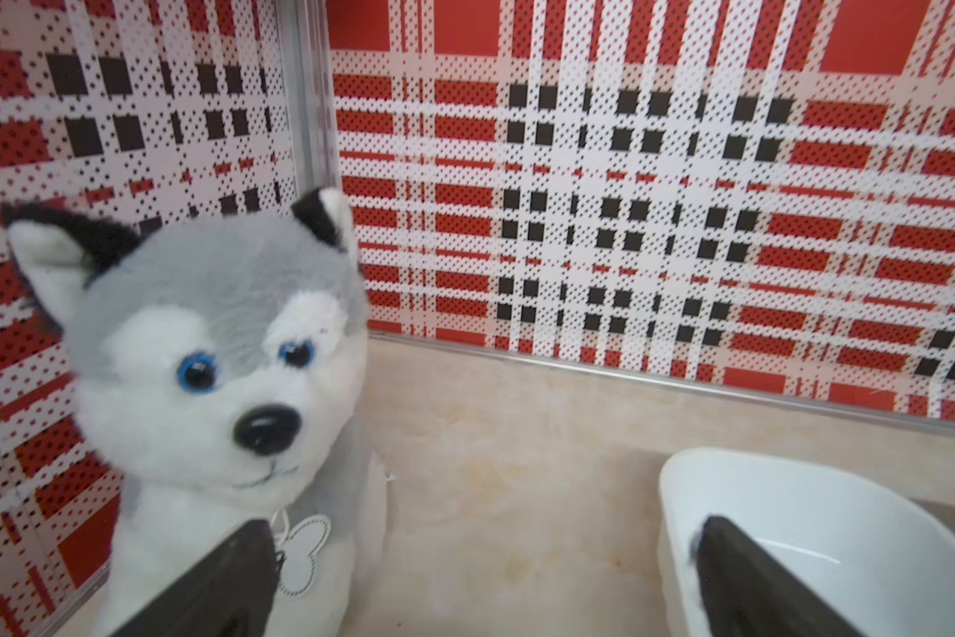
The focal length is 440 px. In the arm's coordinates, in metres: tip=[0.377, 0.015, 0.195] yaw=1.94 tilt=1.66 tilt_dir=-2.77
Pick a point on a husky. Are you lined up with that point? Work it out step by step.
Husky: at (203, 378)
Spot straight below the gripper: below the picture
Gap right in the picture ≈ -0.103 m
Gap up in the picture ≈ 0.070 m
Picture right, in the arm's axes = (cos(yaw), sin(yaw)) = (cos(1.94), sin(1.94)) = (-0.361, 0.933)
Picture up, in the arm's axes = (-sin(yaw), cos(yaw)) = (-0.933, -0.361)
Move = gap right · picture right + gap up · picture up = -0.103 · (-0.361, 0.933) + 0.070 · (-0.933, -0.361) = (-0.028, -0.121) m
Target = tip + move = (0.377, 0.015) + (-0.028, -0.121) = (0.349, -0.106) m
Distance to move = √((-0.028)² + (-0.121)²) = 0.124 m
Lined up (within 0.02 m)? 0.124 ≥ 0.02, so no
